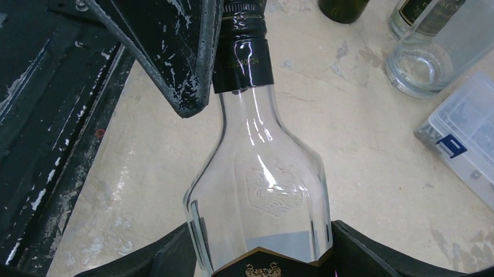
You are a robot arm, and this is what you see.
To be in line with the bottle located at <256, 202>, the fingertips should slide 0.4 cm left.
